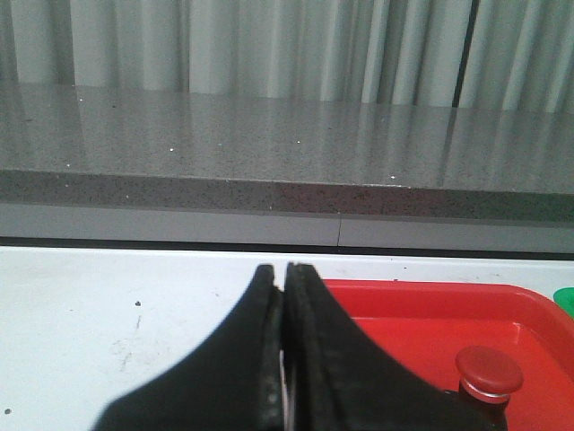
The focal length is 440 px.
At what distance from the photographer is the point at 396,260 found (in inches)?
21.90

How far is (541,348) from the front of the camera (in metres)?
0.40

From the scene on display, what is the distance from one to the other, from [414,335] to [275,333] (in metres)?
0.36

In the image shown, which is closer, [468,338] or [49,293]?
[468,338]

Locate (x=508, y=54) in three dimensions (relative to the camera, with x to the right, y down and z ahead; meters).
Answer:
(0.561, -0.359, 1.129)

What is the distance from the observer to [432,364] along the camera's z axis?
14.87 inches

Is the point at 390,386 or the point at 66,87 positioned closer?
the point at 390,386

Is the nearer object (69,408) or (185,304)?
(69,408)

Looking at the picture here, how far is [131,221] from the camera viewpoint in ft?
1.77

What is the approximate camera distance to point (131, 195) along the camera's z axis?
518 millimetres

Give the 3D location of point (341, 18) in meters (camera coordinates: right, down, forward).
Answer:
(0.127, -0.420, 1.049)

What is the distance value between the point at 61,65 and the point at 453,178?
3.130 feet

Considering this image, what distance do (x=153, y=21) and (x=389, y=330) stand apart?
2.912 feet

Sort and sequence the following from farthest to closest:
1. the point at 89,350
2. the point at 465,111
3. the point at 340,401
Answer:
the point at 465,111
the point at 89,350
the point at 340,401

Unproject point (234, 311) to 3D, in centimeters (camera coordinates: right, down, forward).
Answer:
(-1.1, 2.5, 9.4)

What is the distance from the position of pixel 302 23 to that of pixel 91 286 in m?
0.84

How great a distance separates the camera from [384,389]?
66 millimetres

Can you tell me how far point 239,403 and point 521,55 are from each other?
1267 mm

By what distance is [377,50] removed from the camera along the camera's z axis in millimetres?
1086

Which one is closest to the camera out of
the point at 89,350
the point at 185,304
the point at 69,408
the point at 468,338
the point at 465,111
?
the point at 69,408

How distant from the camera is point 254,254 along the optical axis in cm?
54.9

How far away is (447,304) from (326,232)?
174 millimetres

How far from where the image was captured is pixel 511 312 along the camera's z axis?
44.0 centimetres
